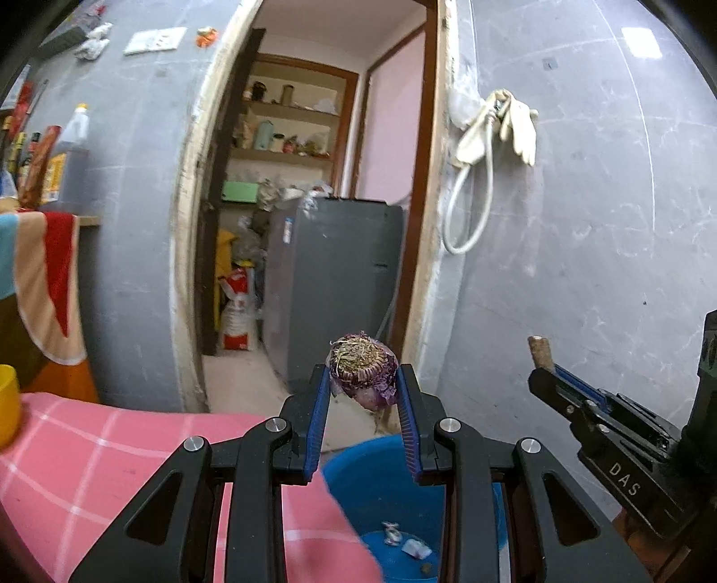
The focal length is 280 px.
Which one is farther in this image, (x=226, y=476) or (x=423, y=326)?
(x=423, y=326)

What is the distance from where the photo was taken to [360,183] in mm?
1673

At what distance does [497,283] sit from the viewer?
740 millimetres

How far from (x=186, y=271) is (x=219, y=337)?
1.04m

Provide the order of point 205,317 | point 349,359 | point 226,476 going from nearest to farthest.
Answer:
1. point 226,476
2. point 349,359
3. point 205,317

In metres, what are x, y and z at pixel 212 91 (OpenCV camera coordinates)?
(-0.359, -0.512, 0.447)

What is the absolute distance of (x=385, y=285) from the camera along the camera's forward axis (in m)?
1.23

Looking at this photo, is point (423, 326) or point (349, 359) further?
point (423, 326)

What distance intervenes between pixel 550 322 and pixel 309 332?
881mm

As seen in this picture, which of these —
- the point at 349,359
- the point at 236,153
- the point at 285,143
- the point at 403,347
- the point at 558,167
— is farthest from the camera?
the point at 285,143

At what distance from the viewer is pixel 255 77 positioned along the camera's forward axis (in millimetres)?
1421

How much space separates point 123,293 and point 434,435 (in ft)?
2.33

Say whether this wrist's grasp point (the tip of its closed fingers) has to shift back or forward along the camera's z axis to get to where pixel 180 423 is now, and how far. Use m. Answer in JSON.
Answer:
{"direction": "forward", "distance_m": 0.123}

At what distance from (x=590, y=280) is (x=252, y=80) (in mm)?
2266

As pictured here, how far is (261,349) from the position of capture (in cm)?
155.7

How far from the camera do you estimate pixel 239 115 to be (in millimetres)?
1415

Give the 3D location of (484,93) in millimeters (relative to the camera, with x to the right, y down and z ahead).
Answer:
(444, -744, 697)

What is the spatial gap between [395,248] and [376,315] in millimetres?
315

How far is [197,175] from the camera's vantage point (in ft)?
1.70

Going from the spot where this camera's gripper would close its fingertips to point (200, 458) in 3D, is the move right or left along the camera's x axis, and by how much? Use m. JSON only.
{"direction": "left", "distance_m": 0.044}

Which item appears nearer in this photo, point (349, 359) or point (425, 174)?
point (349, 359)

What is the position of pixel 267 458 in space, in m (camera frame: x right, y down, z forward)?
(-0.025, 0.043, 0.063)

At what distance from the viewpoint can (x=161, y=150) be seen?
1.426 ft

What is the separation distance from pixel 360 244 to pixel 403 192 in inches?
14.50

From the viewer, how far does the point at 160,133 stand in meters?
0.42

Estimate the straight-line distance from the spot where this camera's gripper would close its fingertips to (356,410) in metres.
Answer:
1.09

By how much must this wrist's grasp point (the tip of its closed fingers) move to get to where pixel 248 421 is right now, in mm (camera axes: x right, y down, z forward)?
(-132, 106, 155)
